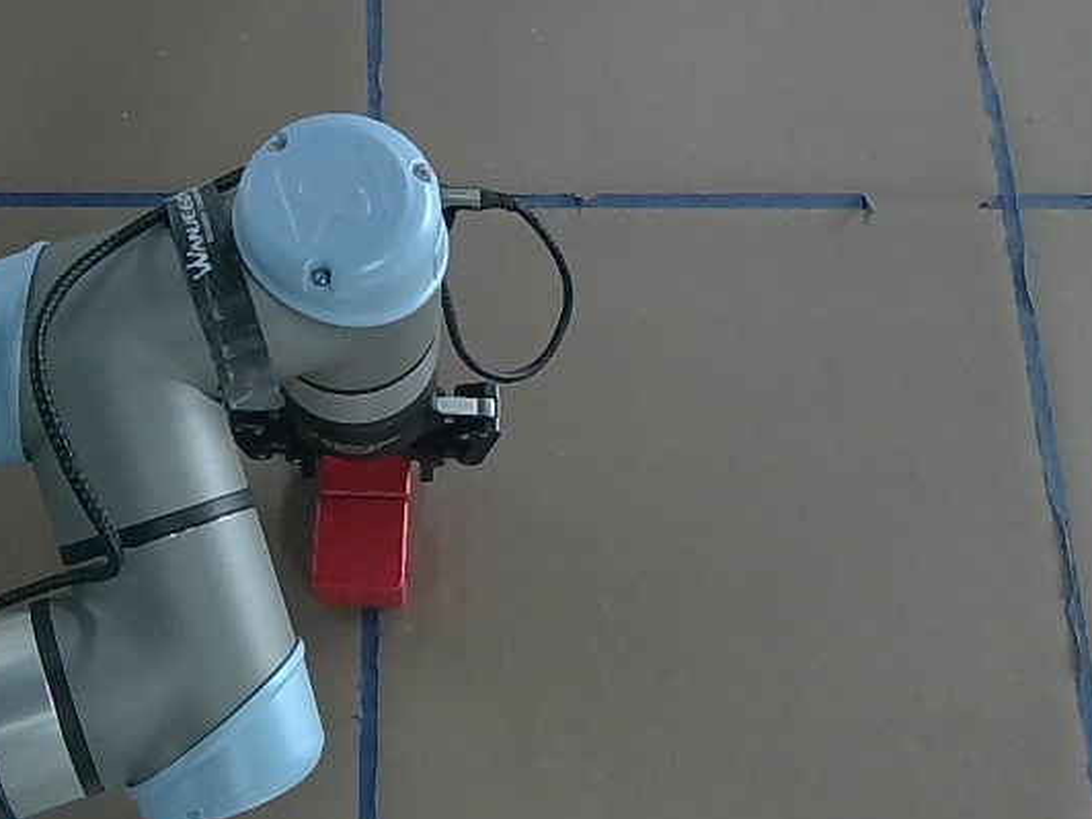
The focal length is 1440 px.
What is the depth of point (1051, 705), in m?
0.791
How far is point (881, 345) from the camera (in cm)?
86.5
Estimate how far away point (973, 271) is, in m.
0.888
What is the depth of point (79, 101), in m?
0.925
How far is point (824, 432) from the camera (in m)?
0.849
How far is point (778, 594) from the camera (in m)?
0.816
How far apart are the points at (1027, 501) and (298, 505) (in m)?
0.420
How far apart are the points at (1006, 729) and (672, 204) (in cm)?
36.1
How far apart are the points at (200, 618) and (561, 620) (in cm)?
33.3
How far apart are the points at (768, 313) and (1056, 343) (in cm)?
17.3
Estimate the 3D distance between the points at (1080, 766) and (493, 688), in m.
0.322
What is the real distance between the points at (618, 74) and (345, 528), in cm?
36.2
